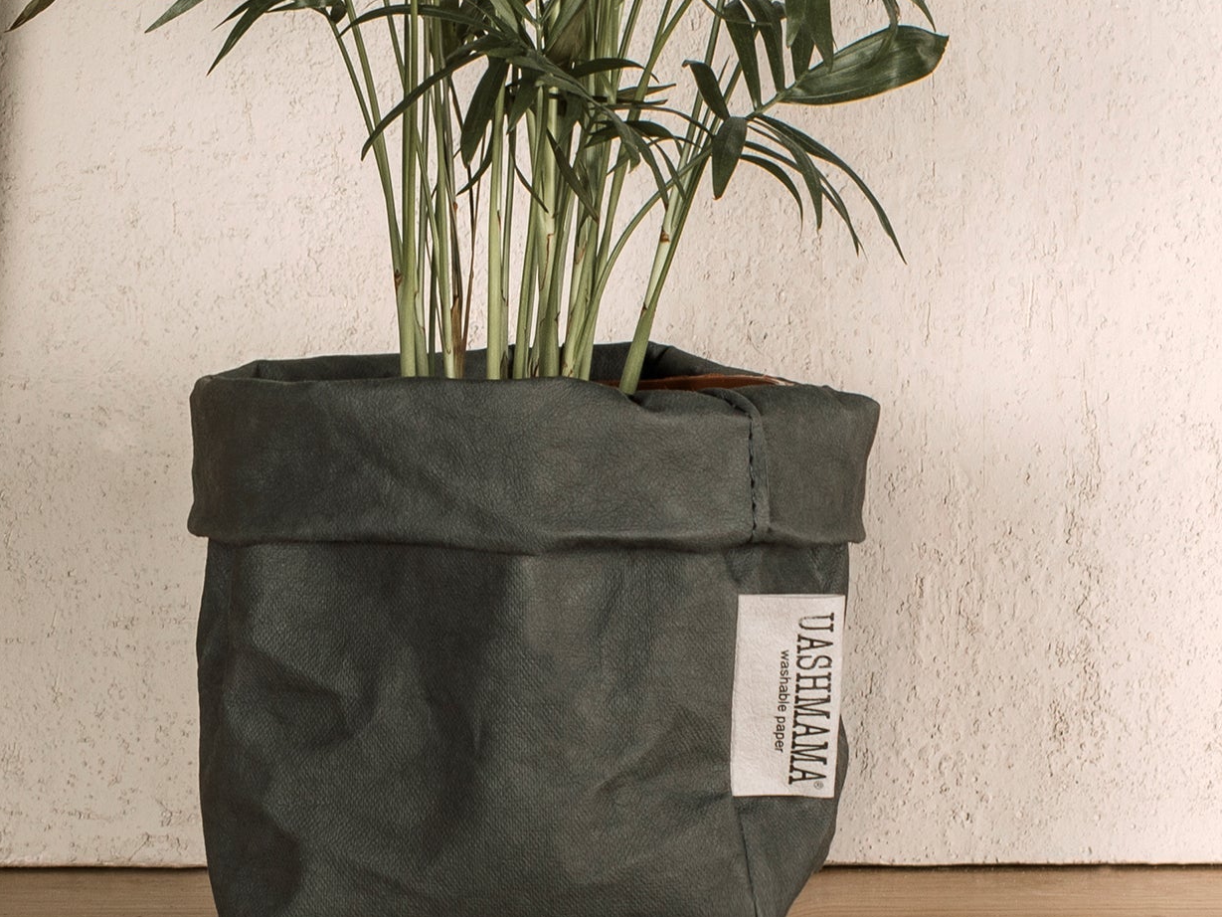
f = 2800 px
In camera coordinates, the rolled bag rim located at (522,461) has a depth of 58.5cm.
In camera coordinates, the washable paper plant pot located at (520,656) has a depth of 58.5cm.
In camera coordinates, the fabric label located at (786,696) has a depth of 59.8cm.
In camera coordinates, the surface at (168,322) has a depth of 72.9cm.
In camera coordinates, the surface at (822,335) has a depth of 72.6cm.
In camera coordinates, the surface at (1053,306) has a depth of 72.5cm.
